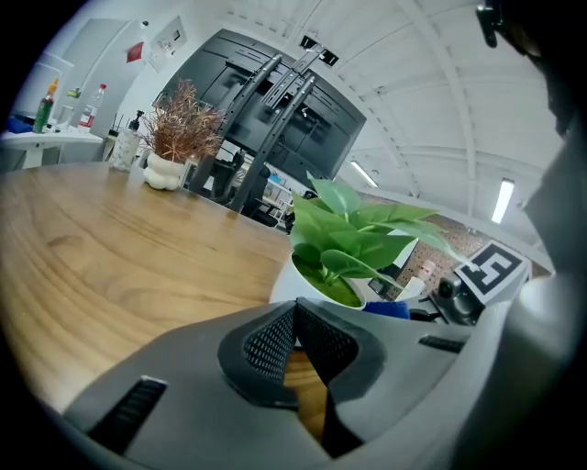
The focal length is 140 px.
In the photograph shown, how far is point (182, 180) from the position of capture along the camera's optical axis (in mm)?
1692

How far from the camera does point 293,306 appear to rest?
0.322 feet

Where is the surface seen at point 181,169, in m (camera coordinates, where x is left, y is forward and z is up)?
(0.308, 0.293, 0.176)

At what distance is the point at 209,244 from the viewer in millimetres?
219

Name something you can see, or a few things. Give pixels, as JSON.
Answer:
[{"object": "pot", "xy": [281, 286]}]

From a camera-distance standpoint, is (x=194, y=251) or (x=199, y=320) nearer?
(x=199, y=320)

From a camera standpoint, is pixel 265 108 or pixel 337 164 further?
pixel 337 164

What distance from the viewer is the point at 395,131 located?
1969 mm

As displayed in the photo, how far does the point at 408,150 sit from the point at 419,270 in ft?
9.43

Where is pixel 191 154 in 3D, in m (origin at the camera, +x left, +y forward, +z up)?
(0.270, 0.281, 0.207)

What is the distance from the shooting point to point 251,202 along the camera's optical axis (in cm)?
186.1

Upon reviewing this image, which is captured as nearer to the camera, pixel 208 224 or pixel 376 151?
pixel 208 224

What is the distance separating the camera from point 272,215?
238.0cm

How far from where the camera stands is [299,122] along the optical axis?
2.118 feet

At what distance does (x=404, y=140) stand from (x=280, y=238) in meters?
3.34

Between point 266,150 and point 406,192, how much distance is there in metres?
4.82

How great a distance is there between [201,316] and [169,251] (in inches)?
4.11

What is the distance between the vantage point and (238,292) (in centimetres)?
16.5
